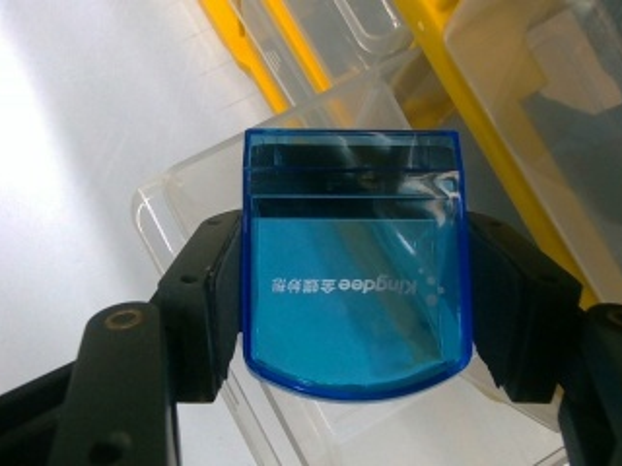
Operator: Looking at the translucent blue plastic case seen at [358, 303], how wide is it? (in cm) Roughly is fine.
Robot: Just about 4 centimeters.
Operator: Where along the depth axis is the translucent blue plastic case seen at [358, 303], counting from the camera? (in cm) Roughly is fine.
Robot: Maybe 8 centimeters.
